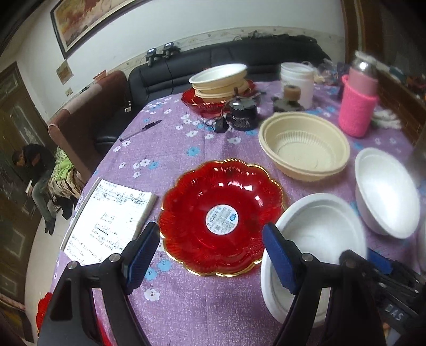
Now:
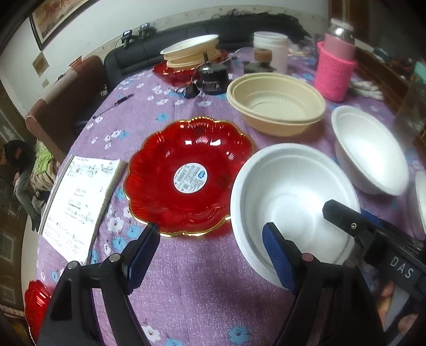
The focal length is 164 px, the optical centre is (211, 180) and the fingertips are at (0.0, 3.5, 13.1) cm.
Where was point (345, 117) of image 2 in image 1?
[367, 159]
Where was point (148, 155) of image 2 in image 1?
[182, 194]
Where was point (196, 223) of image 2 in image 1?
[227, 265]
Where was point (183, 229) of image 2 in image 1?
[215, 270]
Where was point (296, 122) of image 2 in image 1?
[323, 172]
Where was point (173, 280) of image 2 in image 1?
[201, 310]
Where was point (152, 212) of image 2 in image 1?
[185, 251]
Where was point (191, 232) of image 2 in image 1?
[223, 273]
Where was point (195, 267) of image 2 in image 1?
[222, 300]
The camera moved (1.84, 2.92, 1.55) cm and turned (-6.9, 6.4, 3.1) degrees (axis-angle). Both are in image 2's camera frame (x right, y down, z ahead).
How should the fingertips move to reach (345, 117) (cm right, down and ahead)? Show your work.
Match in image 1: (367, 159)
Lens distortion: too large to triangulate
Depth ≈ 17.0 cm
Right of the camera ≈ 20.1 cm
Down from the camera ≈ -9.4 cm
Offset = (right, down, depth) - fingertips = (20.1, -9.4, 17.0) - (0.0, 3.5, 13.1) = (20.1, -12.9, 3.9) cm
Between the fingers? no
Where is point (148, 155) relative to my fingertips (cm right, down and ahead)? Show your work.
Match in image 1: (182, 194)
Lens distortion: too large to triangulate
Depth ≈ 21.1 cm
Right of the camera ≈ -8.5 cm
Down from the camera ≈ -3.4 cm
Offset = (right, down, depth) - fingertips = (-8.5, -3.4, 21.1) - (0.0, 3.5, 13.1) = (-8.5, -6.9, 8.0) cm
Between the fingers? no
